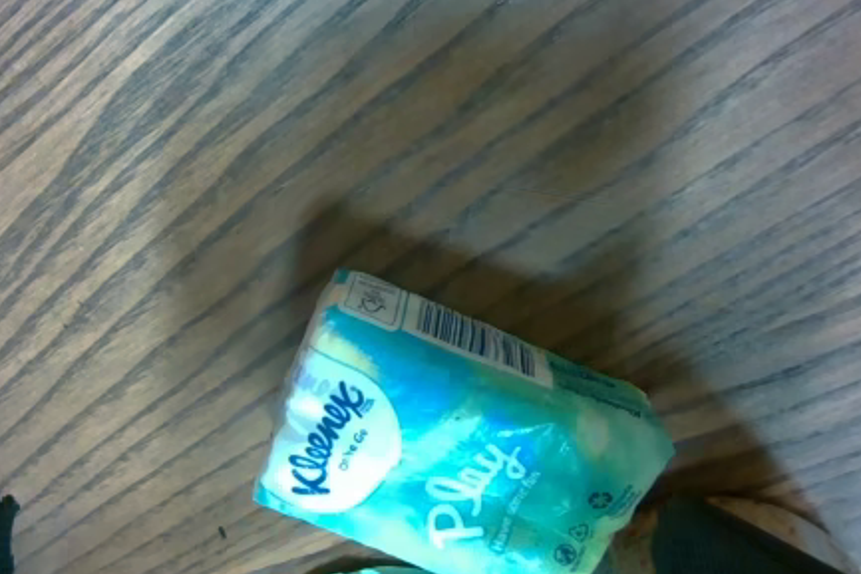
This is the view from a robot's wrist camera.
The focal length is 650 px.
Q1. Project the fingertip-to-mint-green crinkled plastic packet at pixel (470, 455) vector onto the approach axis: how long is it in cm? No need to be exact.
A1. 3

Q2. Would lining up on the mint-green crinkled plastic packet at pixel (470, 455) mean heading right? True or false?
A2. true

